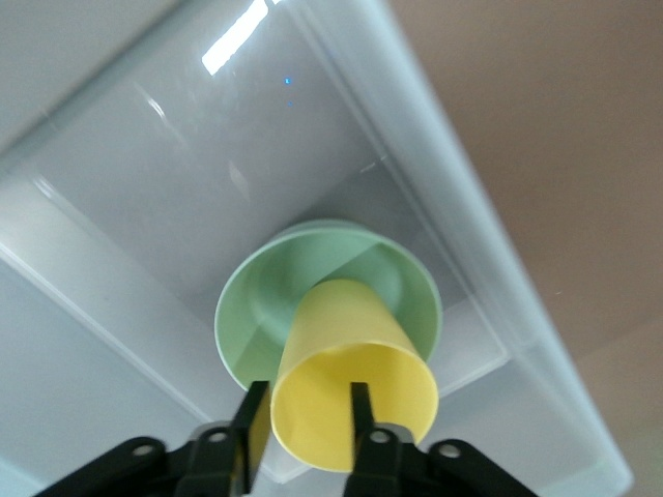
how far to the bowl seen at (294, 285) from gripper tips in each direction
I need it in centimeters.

left 1.5, up 3.3, forward 9.7

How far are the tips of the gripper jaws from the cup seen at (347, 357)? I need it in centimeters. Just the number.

8.1

